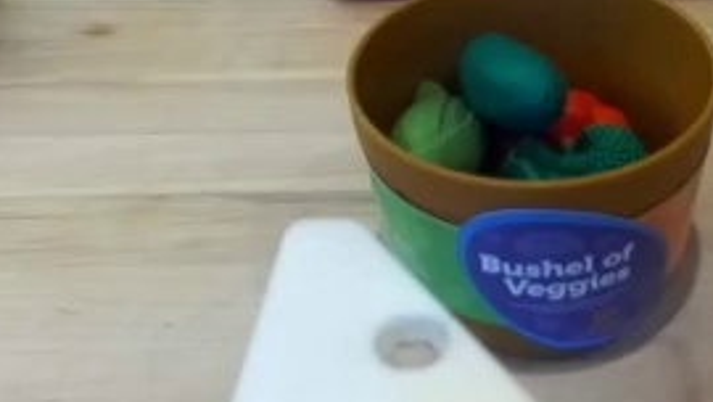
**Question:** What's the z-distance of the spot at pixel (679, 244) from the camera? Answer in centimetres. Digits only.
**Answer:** 34.6

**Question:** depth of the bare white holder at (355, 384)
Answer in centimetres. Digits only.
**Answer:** 11.0

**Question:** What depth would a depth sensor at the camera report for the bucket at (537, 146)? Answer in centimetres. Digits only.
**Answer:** 34.9

